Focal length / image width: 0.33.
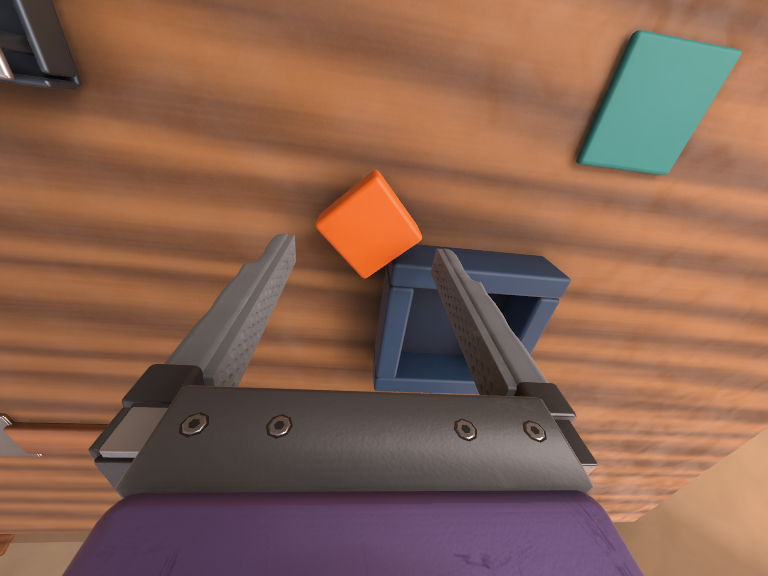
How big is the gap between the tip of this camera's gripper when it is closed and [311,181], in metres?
0.072

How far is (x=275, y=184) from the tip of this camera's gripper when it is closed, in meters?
0.086

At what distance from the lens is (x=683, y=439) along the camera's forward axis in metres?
0.408

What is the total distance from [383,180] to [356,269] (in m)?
0.059

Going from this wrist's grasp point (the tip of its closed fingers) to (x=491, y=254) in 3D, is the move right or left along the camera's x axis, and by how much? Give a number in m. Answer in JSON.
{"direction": "right", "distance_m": 0.095}

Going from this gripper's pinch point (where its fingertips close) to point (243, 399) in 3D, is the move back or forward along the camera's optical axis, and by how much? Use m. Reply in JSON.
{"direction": "back", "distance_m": 0.109}

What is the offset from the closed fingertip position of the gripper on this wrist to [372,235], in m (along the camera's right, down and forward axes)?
(0.003, -0.013, 0.011)

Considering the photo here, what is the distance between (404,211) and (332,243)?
0.049 meters

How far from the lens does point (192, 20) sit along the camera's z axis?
148mm

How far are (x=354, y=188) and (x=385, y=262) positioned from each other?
50 mm

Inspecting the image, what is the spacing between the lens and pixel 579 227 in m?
0.223

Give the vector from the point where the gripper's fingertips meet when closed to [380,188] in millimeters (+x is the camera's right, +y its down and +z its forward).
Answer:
(8, -38, -4)

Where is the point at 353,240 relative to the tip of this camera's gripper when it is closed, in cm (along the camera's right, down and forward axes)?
(-0.9, -1.0, 1.2)

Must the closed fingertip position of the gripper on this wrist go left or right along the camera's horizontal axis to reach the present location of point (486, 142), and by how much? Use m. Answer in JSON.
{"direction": "right", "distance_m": 0.078}

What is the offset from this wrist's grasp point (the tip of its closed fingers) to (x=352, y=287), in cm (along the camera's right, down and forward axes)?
(-1.6, 1.9, 7.4)

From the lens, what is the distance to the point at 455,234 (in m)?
0.220

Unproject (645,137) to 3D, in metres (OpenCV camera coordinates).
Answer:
(0.171, -0.099, 0.185)

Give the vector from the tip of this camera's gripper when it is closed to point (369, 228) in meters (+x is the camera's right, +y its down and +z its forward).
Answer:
(0.001, -0.017, 0.009)

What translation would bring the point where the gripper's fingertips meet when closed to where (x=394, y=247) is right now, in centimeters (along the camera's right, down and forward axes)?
(1.7, -0.7, 1.6)

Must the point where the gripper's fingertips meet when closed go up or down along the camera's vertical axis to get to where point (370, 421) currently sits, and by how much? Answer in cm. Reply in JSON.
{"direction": "down", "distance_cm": 4.7}
